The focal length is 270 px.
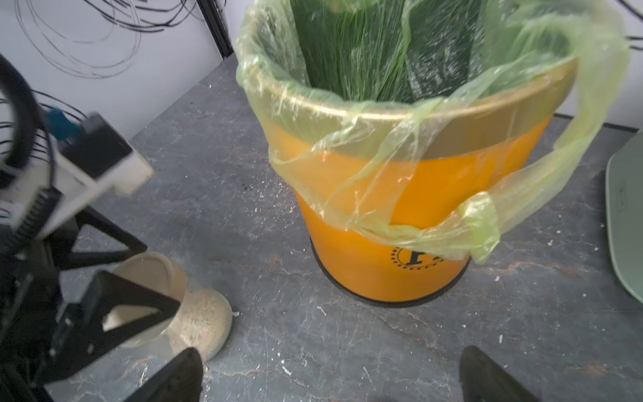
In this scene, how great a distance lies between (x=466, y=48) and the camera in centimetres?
25.0

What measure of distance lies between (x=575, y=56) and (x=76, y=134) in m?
0.273

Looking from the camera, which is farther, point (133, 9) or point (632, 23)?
point (133, 9)

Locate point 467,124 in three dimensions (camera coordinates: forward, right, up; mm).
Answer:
(117, 66, 32)

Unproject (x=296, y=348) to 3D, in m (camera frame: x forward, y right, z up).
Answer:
(0.318, -0.030, -0.166)

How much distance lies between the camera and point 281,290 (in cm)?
36.2

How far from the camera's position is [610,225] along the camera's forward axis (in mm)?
311

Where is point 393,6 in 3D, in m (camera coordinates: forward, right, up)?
(0.261, 0.071, 0.178)

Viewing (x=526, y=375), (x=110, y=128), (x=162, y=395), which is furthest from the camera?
(x=526, y=375)

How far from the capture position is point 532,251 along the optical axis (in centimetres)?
33.0

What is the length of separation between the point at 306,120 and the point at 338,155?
2.3 centimetres

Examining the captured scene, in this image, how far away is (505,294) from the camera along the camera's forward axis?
12.18 inches

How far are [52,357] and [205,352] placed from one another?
0.168 metres

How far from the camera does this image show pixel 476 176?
14.3 cm

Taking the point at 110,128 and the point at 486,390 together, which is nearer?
the point at 486,390

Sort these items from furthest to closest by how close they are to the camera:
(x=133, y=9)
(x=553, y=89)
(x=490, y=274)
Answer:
(x=133, y=9)
(x=490, y=274)
(x=553, y=89)

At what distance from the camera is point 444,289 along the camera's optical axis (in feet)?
1.045

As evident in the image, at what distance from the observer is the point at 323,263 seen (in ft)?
1.156

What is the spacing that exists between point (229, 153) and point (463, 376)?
1.715 ft

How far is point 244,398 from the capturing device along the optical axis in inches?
11.77

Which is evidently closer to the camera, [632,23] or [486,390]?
[486,390]

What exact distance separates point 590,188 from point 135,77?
0.917 m

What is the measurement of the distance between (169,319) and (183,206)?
0.932 ft
